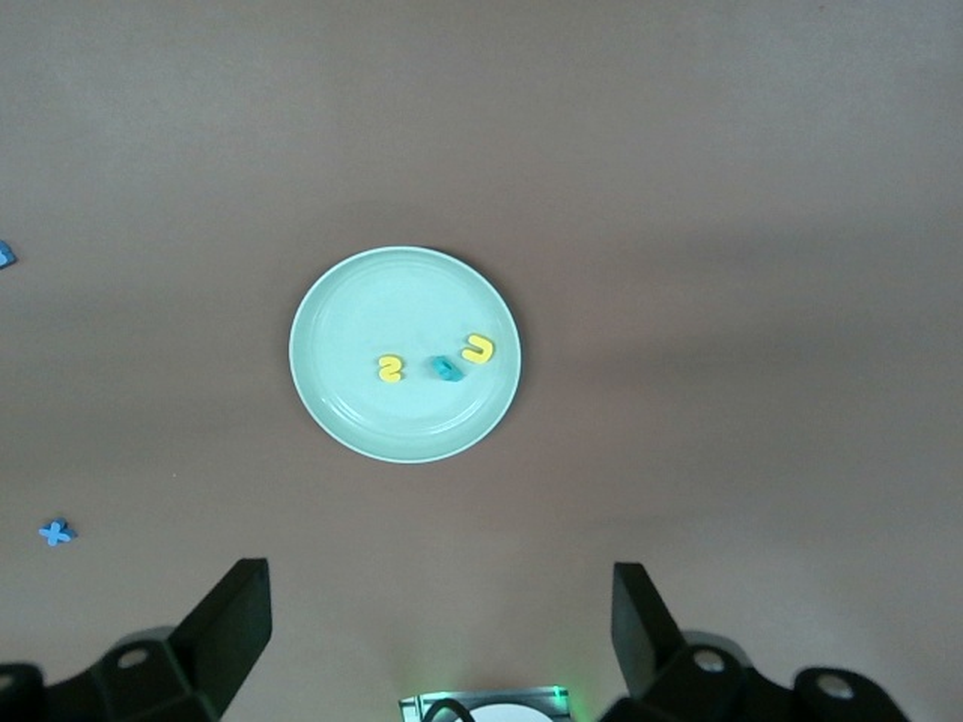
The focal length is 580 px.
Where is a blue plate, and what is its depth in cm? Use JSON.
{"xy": [407, 301], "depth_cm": 50.4}
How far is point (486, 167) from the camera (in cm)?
46.9
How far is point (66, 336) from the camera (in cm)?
51.3
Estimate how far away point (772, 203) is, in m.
0.48
